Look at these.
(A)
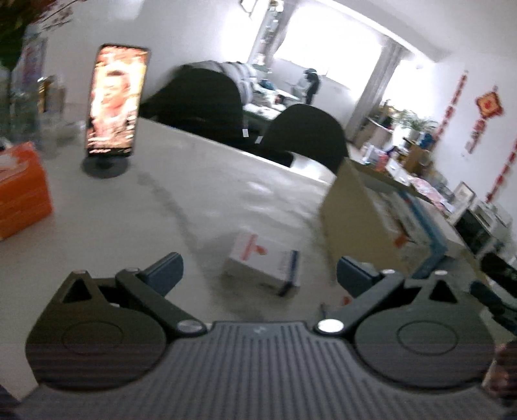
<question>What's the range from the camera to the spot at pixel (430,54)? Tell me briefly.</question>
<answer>Roughly 2625 mm.</answer>
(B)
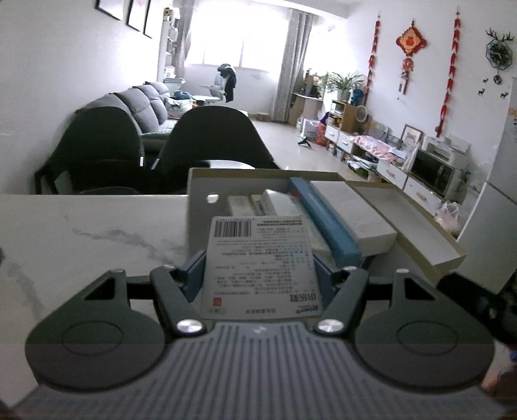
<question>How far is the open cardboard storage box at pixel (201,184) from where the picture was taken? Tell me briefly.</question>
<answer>Roughly 342 mm from the viewpoint.</answer>
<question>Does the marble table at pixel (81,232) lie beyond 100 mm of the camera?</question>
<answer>Yes</answer>
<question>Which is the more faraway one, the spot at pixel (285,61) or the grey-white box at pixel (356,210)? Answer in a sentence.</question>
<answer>That would be the spot at pixel (285,61).</answer>
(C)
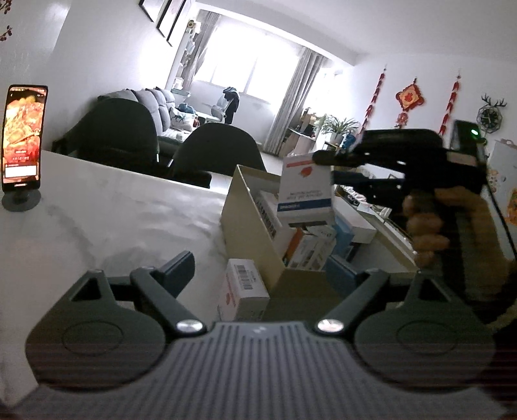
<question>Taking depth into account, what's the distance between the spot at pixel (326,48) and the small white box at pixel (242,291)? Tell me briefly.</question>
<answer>Roughly 4280 mm.</answer>
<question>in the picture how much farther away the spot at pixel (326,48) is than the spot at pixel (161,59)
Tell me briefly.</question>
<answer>by 1022 mm</answer>
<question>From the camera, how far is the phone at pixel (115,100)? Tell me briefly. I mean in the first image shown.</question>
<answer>Approximately 263 mm.</answer>
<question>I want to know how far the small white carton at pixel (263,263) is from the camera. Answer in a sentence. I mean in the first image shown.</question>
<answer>The small white carton at pixel (263,263) sits about 260 mm away.</answer>
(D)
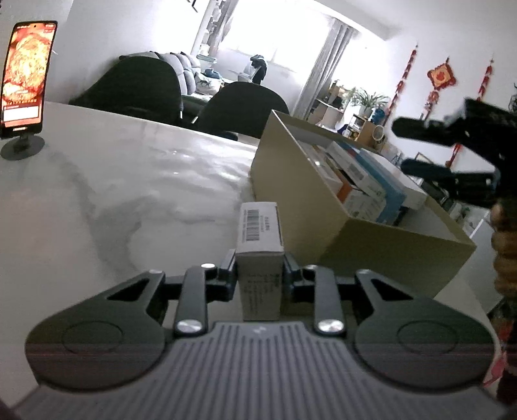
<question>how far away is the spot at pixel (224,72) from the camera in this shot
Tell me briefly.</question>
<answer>Maybe 4141 mm.</answer>
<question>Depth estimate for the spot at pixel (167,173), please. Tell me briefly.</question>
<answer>Around 320 mm.</answer>
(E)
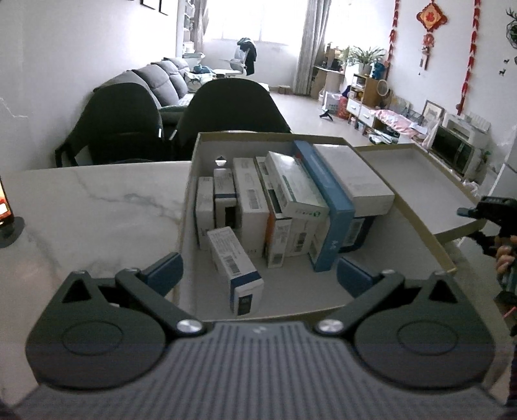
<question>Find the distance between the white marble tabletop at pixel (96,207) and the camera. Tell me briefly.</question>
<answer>353 mm from the camera.</answer>
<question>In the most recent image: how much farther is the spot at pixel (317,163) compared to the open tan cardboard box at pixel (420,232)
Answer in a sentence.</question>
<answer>It's 94 mm farther away.</answer>
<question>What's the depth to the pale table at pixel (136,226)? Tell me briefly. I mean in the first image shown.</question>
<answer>Close to 269 mm.</answer>
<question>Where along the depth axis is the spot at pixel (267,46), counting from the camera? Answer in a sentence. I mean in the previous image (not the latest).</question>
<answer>I'd say 3968 mm.</answer>
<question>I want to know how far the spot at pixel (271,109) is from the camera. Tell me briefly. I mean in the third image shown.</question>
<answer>Estimated at 4749 mm.</answer>
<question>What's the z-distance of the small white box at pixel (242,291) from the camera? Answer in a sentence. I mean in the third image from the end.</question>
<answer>It's about 198 mm away.</answer>
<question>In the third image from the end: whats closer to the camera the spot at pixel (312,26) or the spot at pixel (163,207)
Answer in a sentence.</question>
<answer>The spot at pixel (163,207) is in front.</answer>
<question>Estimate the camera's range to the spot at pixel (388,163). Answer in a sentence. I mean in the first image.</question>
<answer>It's roughly 3262 mm from the lens.</answer>
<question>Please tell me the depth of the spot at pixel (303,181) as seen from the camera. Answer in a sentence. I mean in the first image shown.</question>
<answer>It's about 534 mm away.</answer>
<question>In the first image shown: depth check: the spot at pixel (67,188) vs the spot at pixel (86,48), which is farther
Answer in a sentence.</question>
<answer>It would be the spot at pixel (86,48).</answer>
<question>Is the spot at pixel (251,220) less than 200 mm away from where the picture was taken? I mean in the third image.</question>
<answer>No</answer>
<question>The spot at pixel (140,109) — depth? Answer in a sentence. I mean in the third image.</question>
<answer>I'd say 1000 mm.</answer>
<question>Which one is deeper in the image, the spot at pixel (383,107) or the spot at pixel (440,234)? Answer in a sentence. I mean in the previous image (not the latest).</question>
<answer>The spot at pixel (383,107) is more distant.</answer>
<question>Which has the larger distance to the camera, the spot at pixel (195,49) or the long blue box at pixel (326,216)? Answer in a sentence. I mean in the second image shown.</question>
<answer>The farther one is the spot at pixel (195,49).</answer>
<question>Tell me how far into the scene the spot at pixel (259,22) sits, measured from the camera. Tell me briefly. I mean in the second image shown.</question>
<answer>Roughly 3676 mm from the viewpoint.</answer>
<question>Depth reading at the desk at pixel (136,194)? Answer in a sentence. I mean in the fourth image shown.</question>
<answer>I'd estimate 259 mm.</answer>
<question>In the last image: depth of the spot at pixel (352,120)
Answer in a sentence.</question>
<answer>Its depth is about 3218 mm.</answer>
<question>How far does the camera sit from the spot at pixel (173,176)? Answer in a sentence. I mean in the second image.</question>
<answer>That's 1033 mm.</answer>
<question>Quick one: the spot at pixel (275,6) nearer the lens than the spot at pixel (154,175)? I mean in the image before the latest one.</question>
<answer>No</answer>
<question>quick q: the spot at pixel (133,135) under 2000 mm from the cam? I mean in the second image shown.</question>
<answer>Yes</answer>
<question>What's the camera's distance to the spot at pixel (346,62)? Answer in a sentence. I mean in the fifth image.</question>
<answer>That's 3134 mm.</answer>
